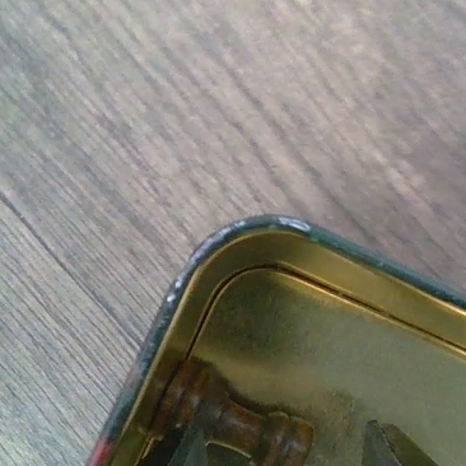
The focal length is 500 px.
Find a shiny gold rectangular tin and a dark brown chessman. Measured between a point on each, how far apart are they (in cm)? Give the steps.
Shiny gold rectangular tin: at (324, 332), depth ≈ 11.9 cm
Dark brown chessman: at (275, 441), depth ≈ 10.9 cm
Gap in the image plane ≈ 2.5 cm
Depth gap = 11.9 − 10.9 = 1.0 cm
Straight-line distance = √(gap in the image plane² + depth gap²) = √(2.5² + 1.0²) = 2.7 cm
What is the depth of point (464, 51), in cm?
13.0
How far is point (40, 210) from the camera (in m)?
0.120
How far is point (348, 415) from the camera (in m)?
0.117
